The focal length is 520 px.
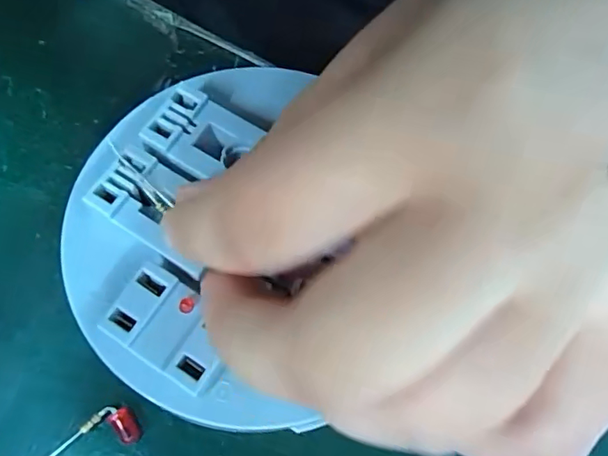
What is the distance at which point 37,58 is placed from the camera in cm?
17.2

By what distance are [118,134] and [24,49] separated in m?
0.060

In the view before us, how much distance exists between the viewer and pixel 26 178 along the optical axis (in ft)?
0.505

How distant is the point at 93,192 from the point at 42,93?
0.061 metres

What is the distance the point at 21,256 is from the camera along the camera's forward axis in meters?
0.145

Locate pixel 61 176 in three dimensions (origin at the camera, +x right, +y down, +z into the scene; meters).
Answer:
(-0.077, -0.016, 0.156)

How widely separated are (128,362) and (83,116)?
0.289 ft

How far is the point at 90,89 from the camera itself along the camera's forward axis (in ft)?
0.555

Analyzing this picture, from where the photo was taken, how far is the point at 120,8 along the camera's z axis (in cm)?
18.4

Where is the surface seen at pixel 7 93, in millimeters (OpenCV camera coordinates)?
(-101, -45, 165)

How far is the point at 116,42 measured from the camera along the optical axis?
17.9 centimetres

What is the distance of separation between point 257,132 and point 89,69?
0.074 metres

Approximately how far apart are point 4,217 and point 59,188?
0.062 feet

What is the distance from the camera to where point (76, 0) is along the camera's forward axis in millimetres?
183

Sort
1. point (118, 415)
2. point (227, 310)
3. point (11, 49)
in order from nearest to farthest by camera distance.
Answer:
point (227, 310), point (118, 415), point (11, 49)

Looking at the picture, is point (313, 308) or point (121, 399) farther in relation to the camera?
point (121, 399)

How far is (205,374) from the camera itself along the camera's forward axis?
4.48 inches

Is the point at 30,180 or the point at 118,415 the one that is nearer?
the point at 118,415

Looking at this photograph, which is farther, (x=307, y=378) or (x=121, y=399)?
(x=121, y=399)

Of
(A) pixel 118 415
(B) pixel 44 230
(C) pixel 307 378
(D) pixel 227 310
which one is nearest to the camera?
(C) pixel 307 378

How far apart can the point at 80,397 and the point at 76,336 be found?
0.056 ft

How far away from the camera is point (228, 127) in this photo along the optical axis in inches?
5.61

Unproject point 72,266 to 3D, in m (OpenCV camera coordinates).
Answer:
(-0.063, 0.010, 0.131)
